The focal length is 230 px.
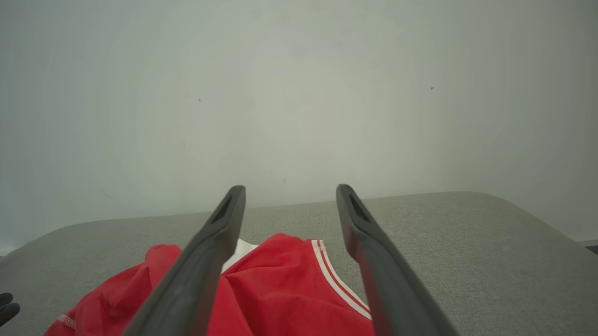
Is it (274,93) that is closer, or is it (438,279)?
(438,279)

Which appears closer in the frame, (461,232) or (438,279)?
(438,279)

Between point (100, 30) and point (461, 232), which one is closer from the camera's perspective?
point (461, 232)

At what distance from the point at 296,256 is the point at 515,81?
1.821 feet

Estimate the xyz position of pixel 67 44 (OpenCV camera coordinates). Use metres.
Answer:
(-0.574, -0.307, 0.538)

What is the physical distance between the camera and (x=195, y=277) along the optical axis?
6.6cm

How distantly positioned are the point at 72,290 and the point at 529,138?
0.864m

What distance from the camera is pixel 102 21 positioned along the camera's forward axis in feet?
1.681

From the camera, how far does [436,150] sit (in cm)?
52.2

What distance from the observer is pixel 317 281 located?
260mm

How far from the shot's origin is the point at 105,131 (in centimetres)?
61.1

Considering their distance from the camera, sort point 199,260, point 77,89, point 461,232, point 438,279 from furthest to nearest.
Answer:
1. point 77,89
2. point 461,232
3. point 438,279
4. point 199,260

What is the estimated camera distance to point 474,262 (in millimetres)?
267

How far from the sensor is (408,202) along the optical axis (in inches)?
16.91

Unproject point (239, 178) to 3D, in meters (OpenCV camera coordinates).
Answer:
(-0.154, 0.029, 0.610)

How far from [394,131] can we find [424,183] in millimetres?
150

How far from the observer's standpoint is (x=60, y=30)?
1.735 feet

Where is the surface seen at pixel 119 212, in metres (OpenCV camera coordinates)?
(-0.554, 0.142, 0.701)

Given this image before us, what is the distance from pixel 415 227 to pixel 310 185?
0.289m

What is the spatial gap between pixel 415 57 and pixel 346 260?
1.398ft

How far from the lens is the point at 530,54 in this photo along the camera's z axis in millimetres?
429

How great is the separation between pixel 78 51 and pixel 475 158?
98.7cm

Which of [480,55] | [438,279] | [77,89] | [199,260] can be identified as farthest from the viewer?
[77,89]
